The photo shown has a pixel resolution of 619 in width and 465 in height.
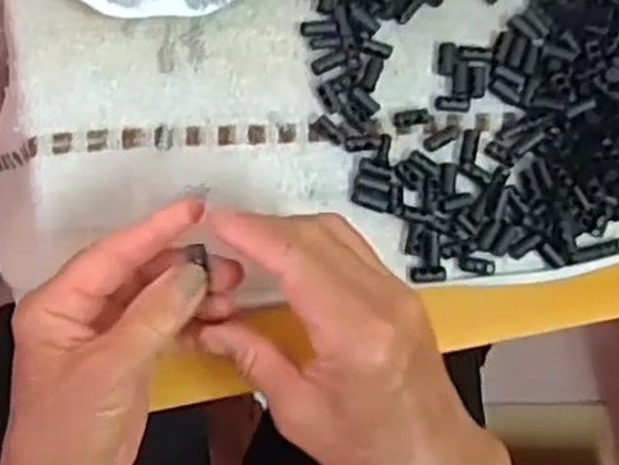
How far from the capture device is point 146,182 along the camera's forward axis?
0.415 metres

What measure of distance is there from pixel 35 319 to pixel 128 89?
14.7cm

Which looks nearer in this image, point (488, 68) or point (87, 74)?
point (87, 74)

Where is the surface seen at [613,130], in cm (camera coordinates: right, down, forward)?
(16.5, -5.7, 46.6)

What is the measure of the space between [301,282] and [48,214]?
0.543ft

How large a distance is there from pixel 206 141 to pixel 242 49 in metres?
0.055

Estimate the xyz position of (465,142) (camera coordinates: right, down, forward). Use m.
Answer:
(0.086, -0.051, 0.465)

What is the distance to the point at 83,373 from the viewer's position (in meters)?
0.316

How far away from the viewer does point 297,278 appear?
31.0cm

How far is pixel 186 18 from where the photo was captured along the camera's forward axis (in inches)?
16.88

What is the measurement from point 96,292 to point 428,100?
22.3cm

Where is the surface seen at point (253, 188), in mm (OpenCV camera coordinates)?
(-32, -24, 436)

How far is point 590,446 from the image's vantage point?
103.0 cm

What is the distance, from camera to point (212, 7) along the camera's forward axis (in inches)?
16.24

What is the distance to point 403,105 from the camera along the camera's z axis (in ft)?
1.504

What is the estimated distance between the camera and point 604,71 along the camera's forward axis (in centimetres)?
46.9

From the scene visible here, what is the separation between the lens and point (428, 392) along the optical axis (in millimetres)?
318

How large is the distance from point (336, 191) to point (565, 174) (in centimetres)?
13.0

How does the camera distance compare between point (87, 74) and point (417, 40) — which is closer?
point (87, 74)

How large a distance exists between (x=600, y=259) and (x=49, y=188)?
31.2 cm
